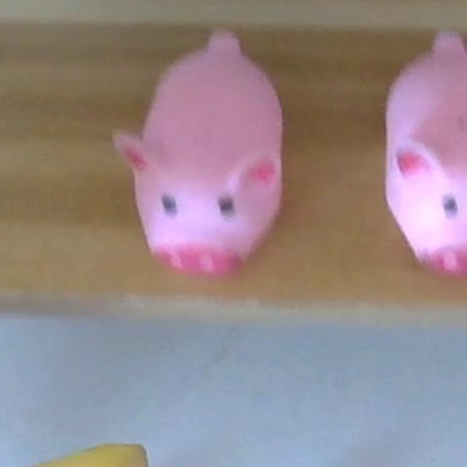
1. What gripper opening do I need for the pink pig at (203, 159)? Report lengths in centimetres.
3.1 cm.
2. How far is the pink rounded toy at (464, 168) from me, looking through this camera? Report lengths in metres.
0.148 m.
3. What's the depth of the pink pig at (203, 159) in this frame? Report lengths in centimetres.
15.0 cm.
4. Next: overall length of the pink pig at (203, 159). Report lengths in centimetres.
4.4 cm.
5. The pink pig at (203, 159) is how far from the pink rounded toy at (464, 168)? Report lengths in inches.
2.0 in.
